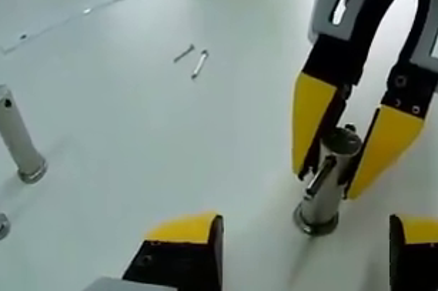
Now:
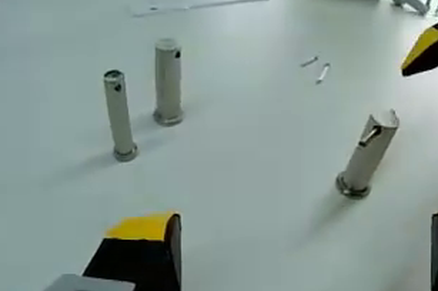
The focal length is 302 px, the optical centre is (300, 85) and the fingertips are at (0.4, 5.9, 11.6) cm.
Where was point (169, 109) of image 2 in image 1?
[28, 162]
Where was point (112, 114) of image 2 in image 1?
out of view
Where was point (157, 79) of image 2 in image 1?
[2, 135]
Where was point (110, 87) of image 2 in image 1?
out of view
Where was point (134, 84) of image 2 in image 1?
out of view
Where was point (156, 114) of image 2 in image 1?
[20, 173]
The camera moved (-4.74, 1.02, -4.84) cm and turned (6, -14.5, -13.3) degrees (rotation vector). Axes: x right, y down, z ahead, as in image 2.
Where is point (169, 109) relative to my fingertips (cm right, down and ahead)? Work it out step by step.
In image 1: (28, 162)
Lens distortion: too large to triangulate
Depth ≈ 21.5 cm
Right of the camera ≈ -10.1 cm
Down from the camera ≈ 1.8 cm
From the fingertips = (right, down, depth) − fingertips = (-10.1, 1.8, 21.5) − (0.4, 5.9, 11.6) = (-10.5, -4.1, 9.9) cm
Between the fingers? no
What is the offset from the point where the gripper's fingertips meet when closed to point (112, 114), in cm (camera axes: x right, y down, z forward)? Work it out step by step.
In image 1: out of view, so can't triangulate
Depth ≈ 15.9 cm
Right of the camera ≈ -11.6 cm
Down from the camera ≈ 1.8 cm
From the fingertips = (right, down, depth) − fingertips = (-11.6, 1.8, 15.9) − (0.4, 5.9, 11.6) = (-12.0, -4.1, 4.3) cm
Between the fingers? no
